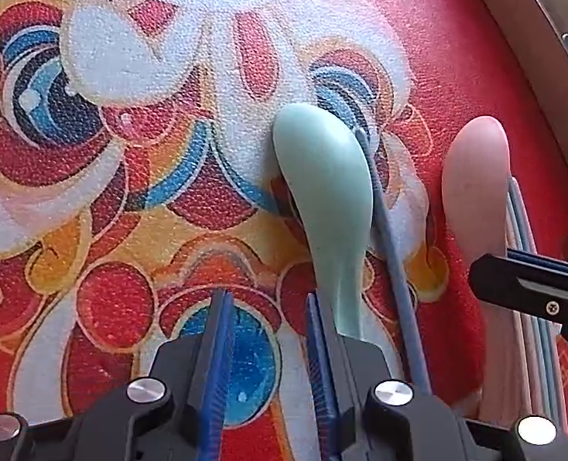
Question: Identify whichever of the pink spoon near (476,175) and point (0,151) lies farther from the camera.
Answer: The pink spoon near (476,175)

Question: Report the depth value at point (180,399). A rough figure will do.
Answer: 8 cm

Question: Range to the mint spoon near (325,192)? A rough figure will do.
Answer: 16 cm

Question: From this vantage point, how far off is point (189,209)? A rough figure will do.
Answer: 16 cm

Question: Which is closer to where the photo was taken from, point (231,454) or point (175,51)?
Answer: Point (231,454)

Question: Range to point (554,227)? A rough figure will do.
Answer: 24 cm

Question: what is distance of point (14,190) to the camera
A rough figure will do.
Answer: 13 cm

